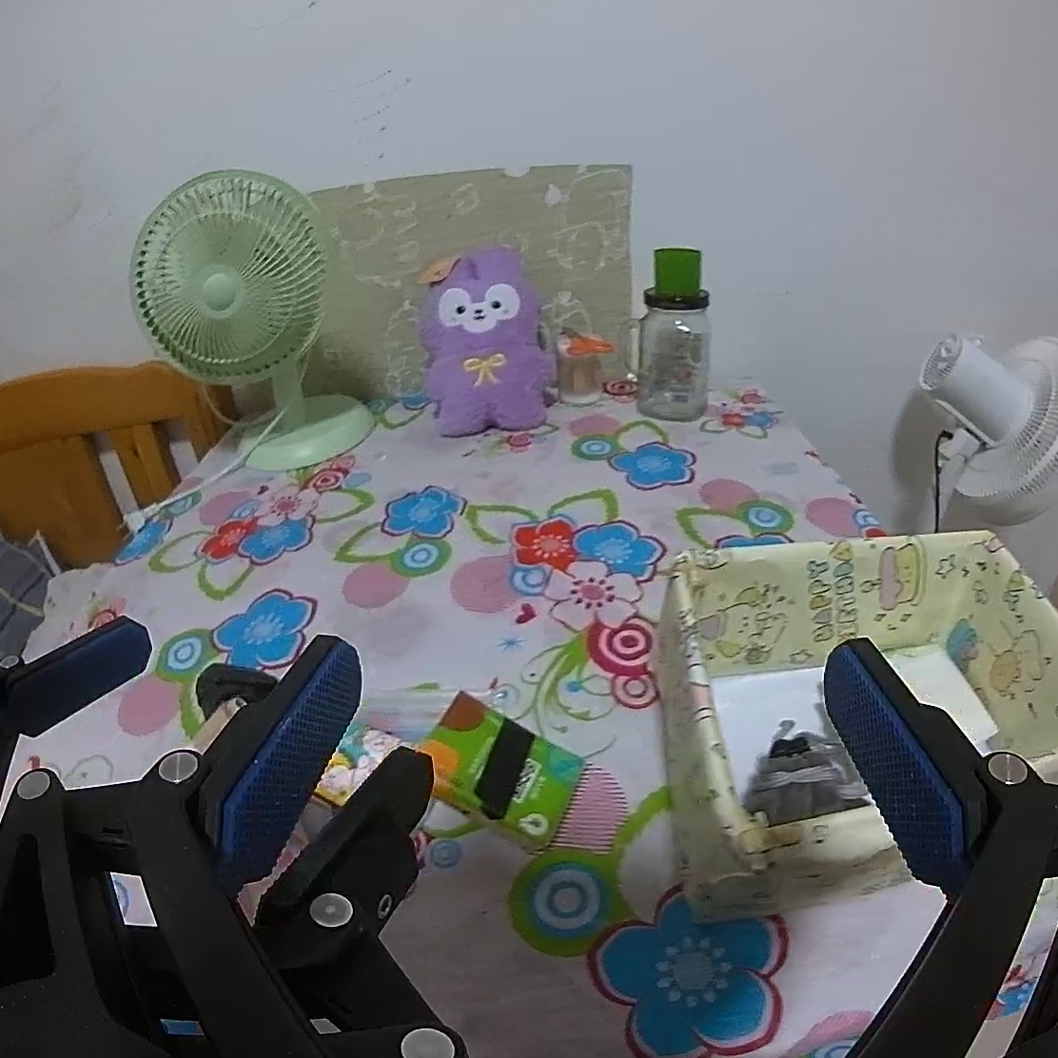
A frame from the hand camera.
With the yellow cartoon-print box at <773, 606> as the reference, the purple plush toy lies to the left in the picture.
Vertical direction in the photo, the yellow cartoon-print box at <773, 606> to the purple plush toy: up.
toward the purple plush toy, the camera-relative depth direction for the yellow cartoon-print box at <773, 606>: farther
